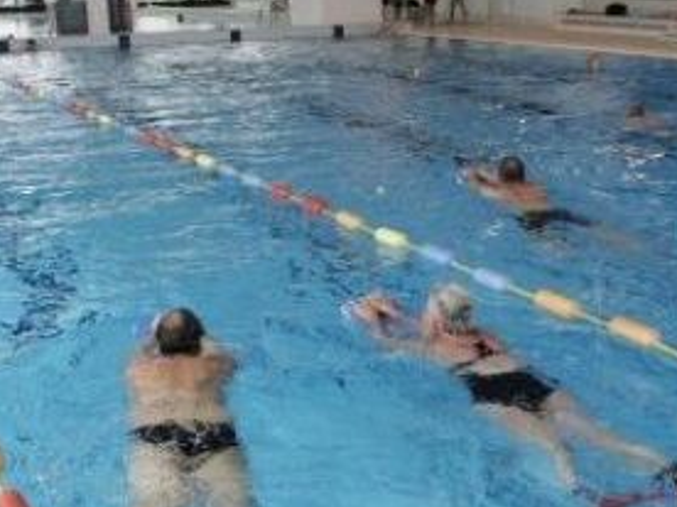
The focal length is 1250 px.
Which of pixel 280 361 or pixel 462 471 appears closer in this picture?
pixel 462 471

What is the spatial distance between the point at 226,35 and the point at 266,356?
17.3 meters

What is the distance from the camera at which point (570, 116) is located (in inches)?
497

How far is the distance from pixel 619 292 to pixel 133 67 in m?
13.0

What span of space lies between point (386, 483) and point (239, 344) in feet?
5.94

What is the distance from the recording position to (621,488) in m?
4.09

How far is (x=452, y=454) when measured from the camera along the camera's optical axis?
180 inches

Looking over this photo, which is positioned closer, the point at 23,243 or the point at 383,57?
the point at 23,243

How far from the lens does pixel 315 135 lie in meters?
12.0

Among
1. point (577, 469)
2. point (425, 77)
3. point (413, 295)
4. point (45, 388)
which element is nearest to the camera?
point (577, 469)

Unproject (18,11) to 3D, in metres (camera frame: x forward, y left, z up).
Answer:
(32.14, 7.83, 5.96)

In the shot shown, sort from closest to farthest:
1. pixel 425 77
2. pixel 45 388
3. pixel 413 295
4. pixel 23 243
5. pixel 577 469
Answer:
pixel 577 469
pixel 45 388
pixel 413 295
pixel 23 243
pixel 425 77

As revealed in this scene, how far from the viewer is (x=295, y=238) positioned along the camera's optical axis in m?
8.07

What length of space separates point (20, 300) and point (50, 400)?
1.65 metres

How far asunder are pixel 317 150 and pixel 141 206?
2442 mm

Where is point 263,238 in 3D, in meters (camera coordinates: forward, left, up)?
(8.11, 0.47, 0.09)

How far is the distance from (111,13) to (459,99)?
33.4 ft

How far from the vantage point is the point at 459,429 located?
15.5 feet

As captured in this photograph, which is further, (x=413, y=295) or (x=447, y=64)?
(x=447, y=64)

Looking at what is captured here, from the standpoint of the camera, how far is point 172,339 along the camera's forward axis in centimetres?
497

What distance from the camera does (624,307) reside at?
6.28m

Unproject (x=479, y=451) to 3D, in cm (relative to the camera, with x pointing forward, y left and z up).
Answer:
(452, -52, -73)

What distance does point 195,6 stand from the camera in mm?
33147
